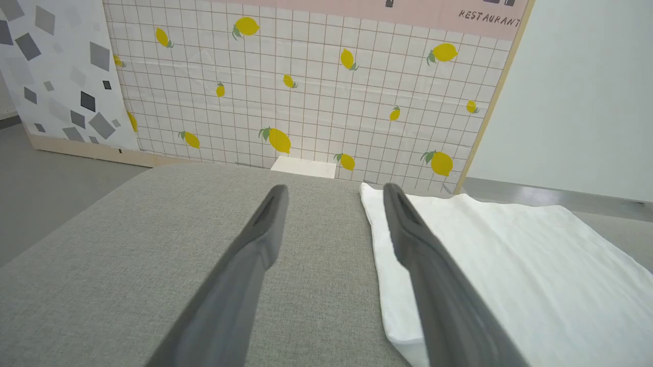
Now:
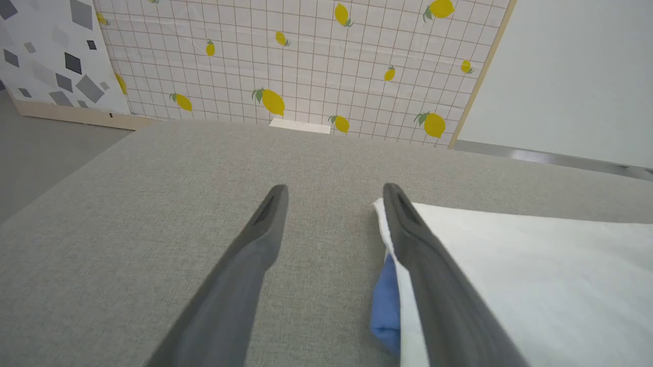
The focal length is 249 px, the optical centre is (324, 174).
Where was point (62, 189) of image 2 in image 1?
[51, 243]
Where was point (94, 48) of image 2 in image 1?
[109, 88]
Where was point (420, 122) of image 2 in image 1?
[427, 160]
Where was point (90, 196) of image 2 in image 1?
[78, 252]
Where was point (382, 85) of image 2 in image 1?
[387, 125]
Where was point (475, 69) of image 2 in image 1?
[481, 109]
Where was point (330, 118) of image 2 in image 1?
[336, 156]
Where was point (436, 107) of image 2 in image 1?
[442, 146]
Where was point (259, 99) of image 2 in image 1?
[266, 137]
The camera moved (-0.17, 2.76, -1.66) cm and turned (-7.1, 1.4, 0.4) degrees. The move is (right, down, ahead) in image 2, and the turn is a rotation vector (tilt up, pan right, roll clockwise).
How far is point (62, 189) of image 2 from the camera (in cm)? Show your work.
In image 1: (51, 243)
Lens distortion: too large to triangulate
Depth ≈ 27.1 cm
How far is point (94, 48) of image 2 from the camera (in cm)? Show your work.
In image 1: (109, 88)
Lens distortion: too large to triangulate
Depth ≈ 82.9 cm
